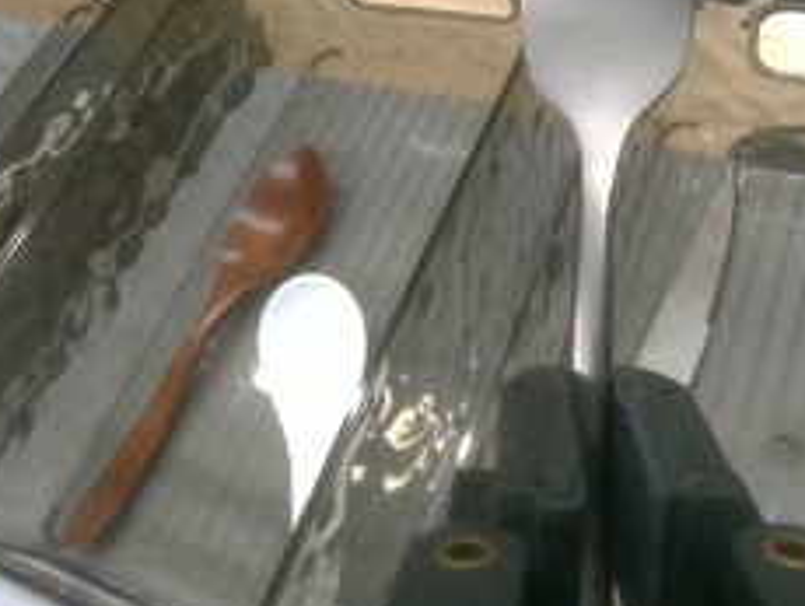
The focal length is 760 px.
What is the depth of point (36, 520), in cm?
30.1
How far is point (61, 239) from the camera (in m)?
0.300
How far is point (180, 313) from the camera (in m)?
0.326
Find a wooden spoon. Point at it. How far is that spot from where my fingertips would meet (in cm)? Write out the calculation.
Where the fingertips would meet: pixel (581, 419), depth ≈ 11.2 cm
Wooden spoon: pixel (281, 211), depth ≈ 30.7 cm
Ahead = object depth − fingertip depth = 30.7 − 11.2 = 19.5 cm
Right of the fingertips ≈ -10.5 cm
Down from the fingertips ≈ -7.2 cm
Distance = √(ahead² + right² + down²) = √(19.5² + (-10.5)² + (-7.2)²) = 23.3 cm
